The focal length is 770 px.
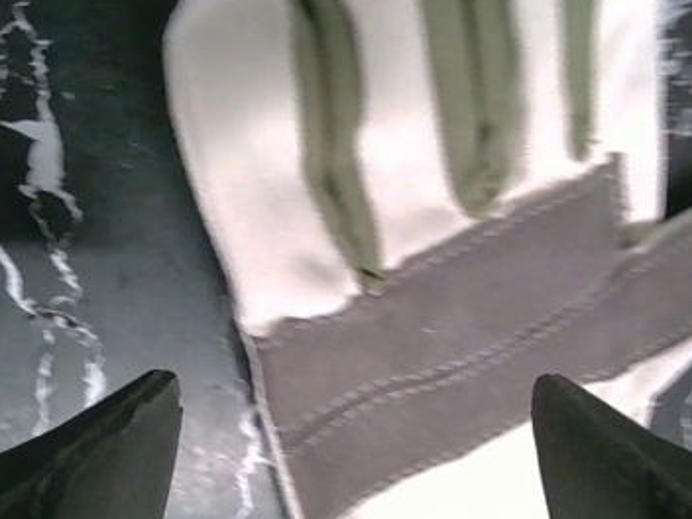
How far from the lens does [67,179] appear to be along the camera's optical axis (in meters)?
0.15

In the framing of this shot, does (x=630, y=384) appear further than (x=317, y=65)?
Yes

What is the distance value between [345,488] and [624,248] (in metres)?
0.11

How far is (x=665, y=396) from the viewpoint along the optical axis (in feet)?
0.92

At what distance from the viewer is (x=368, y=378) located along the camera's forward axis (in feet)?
0.65

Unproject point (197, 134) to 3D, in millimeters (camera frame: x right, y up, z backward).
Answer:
(-29, 24, -151)

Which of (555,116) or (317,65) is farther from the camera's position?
(555,116)

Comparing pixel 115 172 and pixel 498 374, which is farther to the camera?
pixel 498 374

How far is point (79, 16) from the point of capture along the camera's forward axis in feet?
0.48

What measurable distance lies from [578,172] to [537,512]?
12.4 centimetres

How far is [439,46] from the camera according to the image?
17.1cm

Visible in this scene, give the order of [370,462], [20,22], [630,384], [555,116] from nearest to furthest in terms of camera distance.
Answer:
[20,22] → [555,116] → [370,462] → [630,384]

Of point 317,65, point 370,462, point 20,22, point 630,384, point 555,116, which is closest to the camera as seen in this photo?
point 20,22

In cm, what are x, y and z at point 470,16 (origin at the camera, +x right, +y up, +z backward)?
(2.8, 5.4, -17.2)

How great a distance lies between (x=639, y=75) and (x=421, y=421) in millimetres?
110

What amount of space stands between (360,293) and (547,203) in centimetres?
5.7

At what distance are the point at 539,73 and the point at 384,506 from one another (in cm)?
12.8

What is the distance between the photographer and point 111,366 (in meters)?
0.17

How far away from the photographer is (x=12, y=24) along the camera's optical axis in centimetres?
14.1

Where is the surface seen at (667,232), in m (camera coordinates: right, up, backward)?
(0.097, 0.008, -0.231)

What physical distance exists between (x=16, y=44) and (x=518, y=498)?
19.9cm

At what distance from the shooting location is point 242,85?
15.2cm

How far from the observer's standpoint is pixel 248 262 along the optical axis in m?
0.16
